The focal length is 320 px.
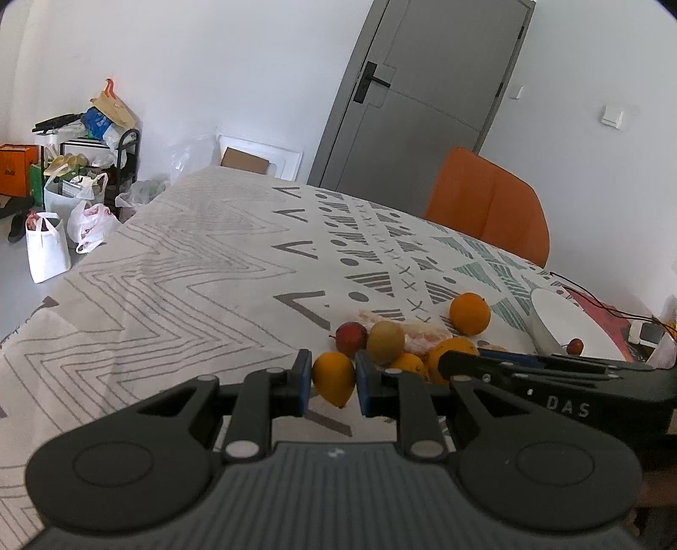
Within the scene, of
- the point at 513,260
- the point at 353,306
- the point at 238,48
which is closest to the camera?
the point at 353,306

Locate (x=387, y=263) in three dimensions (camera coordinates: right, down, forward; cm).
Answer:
(5.5, -2.1, 33.1)

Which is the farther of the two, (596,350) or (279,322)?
(596,350)

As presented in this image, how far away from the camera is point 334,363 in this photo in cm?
13.4

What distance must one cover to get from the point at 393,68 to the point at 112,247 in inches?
64.85

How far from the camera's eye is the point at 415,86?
4.643 ft

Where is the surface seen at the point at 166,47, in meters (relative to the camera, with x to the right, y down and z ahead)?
(-0.889, -1.241, 1.122)

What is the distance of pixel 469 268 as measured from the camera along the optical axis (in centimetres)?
42.6

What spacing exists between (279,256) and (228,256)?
4.9 centimetres

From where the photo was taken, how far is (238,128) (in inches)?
57.71

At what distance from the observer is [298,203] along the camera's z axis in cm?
41.5

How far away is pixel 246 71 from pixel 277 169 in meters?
0.572

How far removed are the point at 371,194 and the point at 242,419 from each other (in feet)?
5.810

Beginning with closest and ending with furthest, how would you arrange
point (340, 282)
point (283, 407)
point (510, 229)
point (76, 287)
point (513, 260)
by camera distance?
1. point (283, 407)
2. point (76, 287)
3. point (340, 282)
4. point (513, 260)
5. point (510, 229)

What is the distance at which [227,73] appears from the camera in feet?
4.211

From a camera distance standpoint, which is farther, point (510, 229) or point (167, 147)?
point (167, 147)

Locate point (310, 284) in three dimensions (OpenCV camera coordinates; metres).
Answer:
(-0.021, 0.001, 0.264)

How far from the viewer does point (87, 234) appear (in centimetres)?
104.9

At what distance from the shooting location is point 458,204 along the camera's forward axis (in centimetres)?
75.8

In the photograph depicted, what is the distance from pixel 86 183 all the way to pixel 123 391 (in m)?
1.506

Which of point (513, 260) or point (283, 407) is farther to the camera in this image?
point (513, 260)

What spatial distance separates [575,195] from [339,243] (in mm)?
1187

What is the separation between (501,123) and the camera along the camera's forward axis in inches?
57.10
